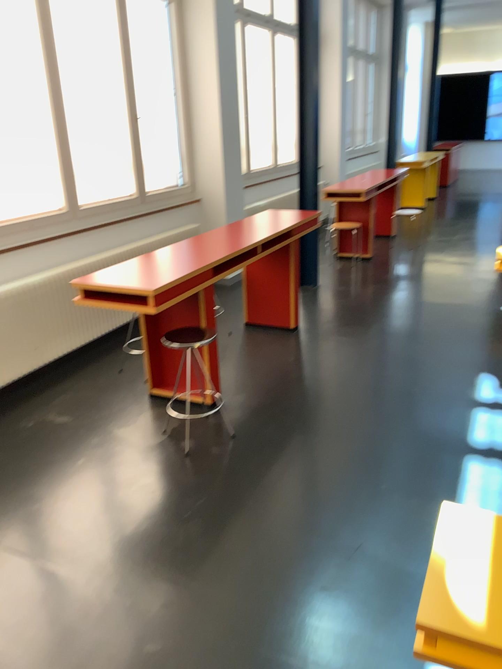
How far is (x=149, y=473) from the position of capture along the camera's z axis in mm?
2723

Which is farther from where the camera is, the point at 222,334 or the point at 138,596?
the point at 222,334

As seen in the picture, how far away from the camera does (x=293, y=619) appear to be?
6.18 ft

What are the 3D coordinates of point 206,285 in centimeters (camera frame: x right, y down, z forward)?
(-25, -24, 315)

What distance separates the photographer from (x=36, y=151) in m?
3.95

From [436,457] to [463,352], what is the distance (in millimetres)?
1425

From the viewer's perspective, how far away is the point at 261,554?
2.18 metres

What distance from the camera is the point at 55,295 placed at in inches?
152

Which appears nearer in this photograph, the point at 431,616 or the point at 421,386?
the point at 431,616

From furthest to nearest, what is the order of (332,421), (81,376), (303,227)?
(303,227) → (81,376) → (332,421)

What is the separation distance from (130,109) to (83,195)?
0.86 metres

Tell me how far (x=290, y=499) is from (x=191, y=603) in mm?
688

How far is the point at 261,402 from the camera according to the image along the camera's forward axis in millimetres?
3367

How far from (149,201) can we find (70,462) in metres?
2.81

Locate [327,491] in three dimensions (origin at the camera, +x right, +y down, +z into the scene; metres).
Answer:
(0.35, 0.75, 2.54)

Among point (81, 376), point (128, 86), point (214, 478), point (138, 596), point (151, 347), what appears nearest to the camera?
point (138, 596)

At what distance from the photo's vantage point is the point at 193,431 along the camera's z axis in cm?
309

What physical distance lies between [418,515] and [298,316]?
8.52ft

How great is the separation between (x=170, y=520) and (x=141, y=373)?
1.57m

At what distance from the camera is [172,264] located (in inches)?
119

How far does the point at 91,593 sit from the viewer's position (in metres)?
2.02

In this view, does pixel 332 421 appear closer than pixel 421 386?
Yes

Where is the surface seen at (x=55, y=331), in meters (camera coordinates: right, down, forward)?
(-1.36, 0.03, 3.89)
